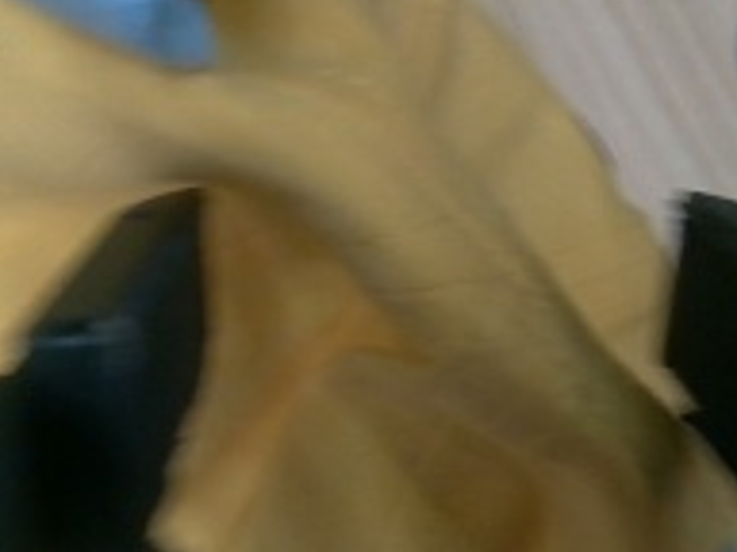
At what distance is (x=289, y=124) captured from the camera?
0.079 meters

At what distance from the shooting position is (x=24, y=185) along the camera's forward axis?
0.105 meters

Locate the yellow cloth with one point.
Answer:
(389, 331)

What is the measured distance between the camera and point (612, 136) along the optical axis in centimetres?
24.8

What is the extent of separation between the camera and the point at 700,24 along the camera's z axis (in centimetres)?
26.1

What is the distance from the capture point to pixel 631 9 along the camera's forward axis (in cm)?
25.4

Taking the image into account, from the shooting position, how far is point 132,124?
84 mm

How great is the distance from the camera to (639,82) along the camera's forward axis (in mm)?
253

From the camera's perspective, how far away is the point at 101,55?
3.12 inches
